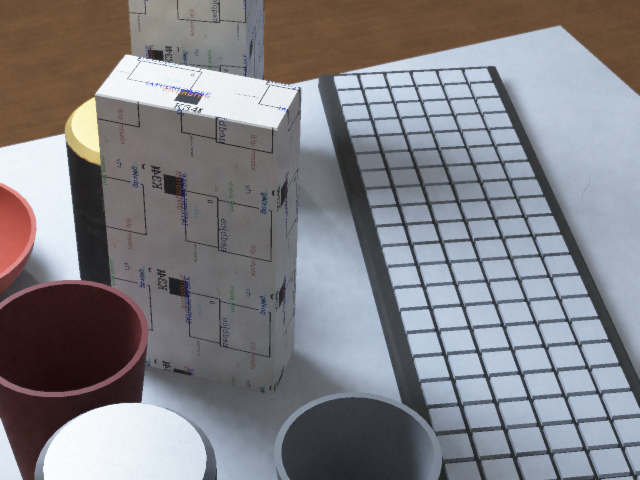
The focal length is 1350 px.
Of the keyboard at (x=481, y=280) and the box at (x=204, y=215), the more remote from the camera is the keyboard.
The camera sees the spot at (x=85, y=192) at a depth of 73 centimeters.
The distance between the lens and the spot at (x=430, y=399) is 71 centimeters.
